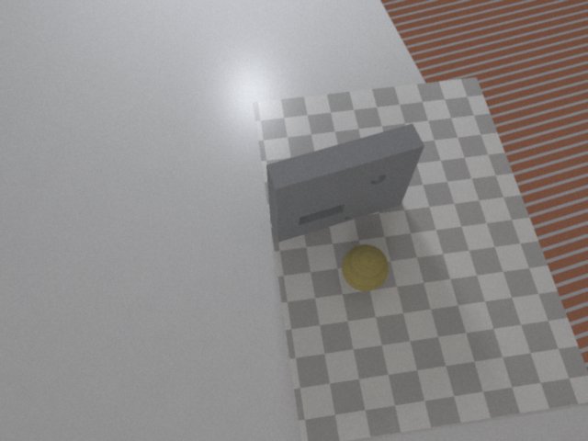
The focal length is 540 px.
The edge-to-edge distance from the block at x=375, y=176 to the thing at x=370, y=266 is 0.047 m.
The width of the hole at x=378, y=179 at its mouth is 0.018 m.
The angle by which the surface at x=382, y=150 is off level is 0°.
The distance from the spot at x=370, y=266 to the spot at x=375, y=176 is 0.101 m.
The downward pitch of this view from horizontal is 64°.
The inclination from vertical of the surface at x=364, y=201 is 0°.
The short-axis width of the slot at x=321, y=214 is 0.021 m.
